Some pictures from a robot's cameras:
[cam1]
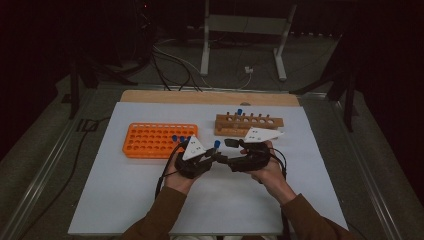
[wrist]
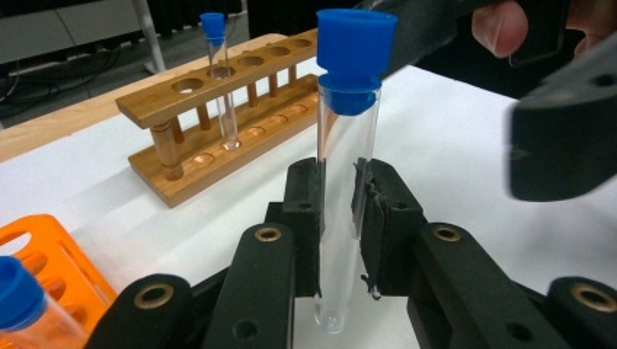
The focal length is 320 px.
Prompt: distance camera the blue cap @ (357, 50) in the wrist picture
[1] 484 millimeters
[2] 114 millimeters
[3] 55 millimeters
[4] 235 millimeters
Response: [3]

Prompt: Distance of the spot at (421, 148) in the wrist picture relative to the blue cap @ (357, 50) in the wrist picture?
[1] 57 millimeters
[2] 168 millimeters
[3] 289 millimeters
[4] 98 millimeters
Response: [3]

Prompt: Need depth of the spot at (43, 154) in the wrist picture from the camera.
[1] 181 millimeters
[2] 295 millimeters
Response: [2]

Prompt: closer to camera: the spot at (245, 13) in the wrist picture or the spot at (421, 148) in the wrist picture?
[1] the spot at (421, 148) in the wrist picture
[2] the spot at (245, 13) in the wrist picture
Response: [1]

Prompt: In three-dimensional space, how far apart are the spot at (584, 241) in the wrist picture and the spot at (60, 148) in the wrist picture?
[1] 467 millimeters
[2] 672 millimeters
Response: [1]

